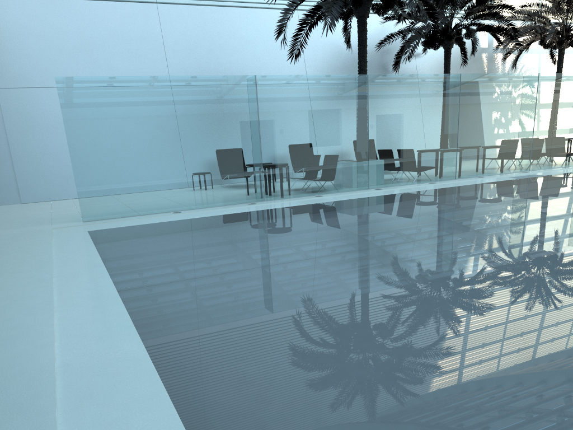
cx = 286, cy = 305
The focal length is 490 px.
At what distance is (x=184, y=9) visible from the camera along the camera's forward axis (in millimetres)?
15905

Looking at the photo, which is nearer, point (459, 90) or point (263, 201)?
point (263, 201)

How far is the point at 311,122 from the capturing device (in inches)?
441

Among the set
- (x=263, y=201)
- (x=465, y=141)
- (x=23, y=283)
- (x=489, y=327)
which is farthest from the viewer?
(x=465, y=141)

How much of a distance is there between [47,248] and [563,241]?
275 inches

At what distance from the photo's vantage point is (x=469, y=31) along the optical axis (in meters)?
15.7

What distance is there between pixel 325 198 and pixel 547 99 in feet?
26.0

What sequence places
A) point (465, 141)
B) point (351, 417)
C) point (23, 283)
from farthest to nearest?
point (465, 141)
point (23, 283)
point (351, 417)

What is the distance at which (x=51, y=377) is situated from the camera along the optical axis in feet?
9.89

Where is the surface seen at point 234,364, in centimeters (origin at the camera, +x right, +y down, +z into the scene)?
(-34, 38, 314)

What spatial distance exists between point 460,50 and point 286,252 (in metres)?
16.6

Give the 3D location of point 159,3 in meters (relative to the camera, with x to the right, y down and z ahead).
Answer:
(-4.08, -9.69, 15.62)

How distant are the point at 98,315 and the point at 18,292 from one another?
1.36m

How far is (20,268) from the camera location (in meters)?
6.03

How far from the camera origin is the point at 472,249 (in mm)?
5730

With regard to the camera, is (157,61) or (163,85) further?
(157,61)

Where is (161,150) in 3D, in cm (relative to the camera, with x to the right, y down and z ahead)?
(-256, -318, 998)

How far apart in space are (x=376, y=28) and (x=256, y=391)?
1986cm

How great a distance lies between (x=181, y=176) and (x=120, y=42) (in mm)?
7909

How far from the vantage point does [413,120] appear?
40.4 ft

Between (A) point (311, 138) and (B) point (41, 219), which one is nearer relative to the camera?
(B) point (41, 219)

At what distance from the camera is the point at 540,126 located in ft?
46.5

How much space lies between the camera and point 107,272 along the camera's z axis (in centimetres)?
575
